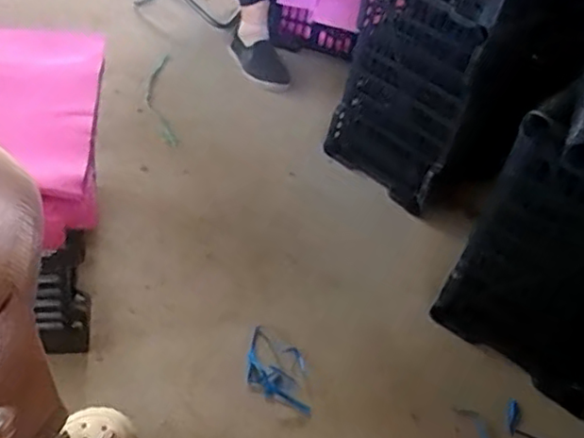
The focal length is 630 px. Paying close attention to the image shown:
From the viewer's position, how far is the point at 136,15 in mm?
1618

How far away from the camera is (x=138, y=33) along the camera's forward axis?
156.2cm

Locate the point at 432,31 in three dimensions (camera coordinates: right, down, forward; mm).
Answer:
(224, -299, 1017)

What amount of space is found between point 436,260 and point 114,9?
1081 mm

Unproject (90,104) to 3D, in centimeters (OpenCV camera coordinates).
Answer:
(-26.3, -14.9, 80.5)

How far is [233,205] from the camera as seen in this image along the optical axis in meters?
1.14

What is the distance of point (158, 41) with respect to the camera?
5.011ft

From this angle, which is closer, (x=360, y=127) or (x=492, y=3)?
(x=492, y=3)

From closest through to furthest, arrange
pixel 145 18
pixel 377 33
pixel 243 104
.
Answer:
pixel 377 33 → pixel 243 104 → pixel 145 18

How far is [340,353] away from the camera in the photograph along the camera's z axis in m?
0.93

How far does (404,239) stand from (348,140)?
0.746ft

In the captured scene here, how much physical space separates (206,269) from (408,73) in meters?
0.48

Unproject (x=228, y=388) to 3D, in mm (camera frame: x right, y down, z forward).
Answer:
(-87, 232, 868)

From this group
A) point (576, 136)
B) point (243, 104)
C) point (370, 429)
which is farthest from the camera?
point (243, 104)

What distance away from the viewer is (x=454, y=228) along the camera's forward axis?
3.749 feet

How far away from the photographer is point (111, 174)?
3.760ft

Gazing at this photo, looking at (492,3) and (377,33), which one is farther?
(377,33)

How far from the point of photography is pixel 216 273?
100.2 cm

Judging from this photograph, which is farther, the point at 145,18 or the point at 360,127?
the point at 145,18

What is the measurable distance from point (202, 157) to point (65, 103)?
0.44 metres

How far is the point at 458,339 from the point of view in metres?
0.97

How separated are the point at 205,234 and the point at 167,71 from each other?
1.680ft

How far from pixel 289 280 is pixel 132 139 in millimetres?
467
